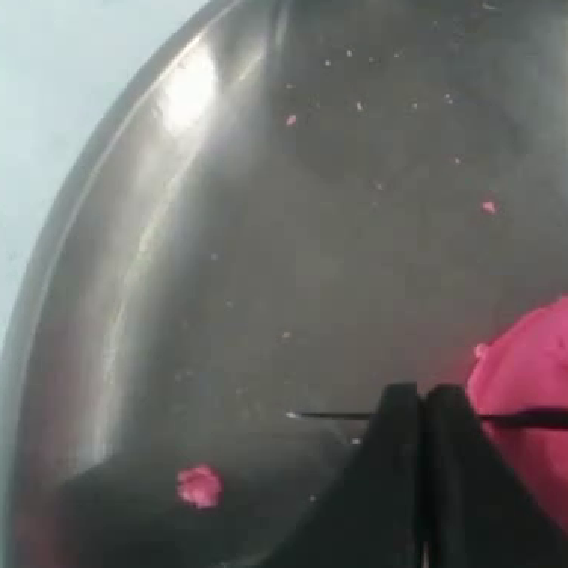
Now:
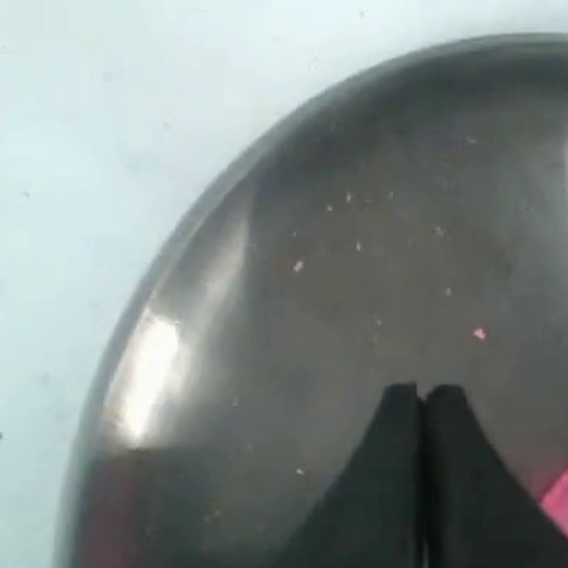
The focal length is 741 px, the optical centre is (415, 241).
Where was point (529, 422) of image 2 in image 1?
[538, 303]
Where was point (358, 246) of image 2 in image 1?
[359, 106]
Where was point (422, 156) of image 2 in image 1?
[431, 16]
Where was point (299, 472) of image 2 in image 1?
[285, 335]
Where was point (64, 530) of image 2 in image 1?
[16, 373]
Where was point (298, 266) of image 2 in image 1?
[291, 120]
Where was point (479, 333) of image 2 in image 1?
[489, 206]
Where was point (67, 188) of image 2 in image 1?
[33, 18]
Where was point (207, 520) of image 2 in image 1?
[181, 378]
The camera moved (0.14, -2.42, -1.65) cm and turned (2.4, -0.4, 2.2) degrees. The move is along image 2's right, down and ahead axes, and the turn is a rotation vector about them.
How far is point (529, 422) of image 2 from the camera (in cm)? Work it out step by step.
Same point in image 1: (538, 303)
Lens distortion: small
Without the rotation = (538, 303) rotated by (-2.4, 0.4, -2.2) degrees = (547, 330)
Disparity in y = 330 − 422 = -92 px
Pixels from centre = 330 − 241 = 89 px
Depth = (focal length × move down − pixels from centre × move ahead) / disparity = (741 × (-2.42) − 89 × (-1.65)) / (-92) = (-1793.22 − (-146.85)) / (-92) = -1646.37 / (-92) = 17.9 cm
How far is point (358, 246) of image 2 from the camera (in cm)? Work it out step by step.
Same point in image 1: (359, 106)
Lens distortion: small
Without the rotation = (359, 106) rotated by (-2.4, 0.4, -2.2) degrees = (360, 140)
Disparity in y = 140 − 246 = -106 px
Pixels from centre = 140 − 241 = -101 px
Depth = (focal length × move down − pixels from centre × move ahead) / disparity = (741 × (-2.42) − (-101) × (-1.65)) / (-106) = (-1793.22 − 166.65) / (-106) = -1959.87 / (-106) = 18.5 cm
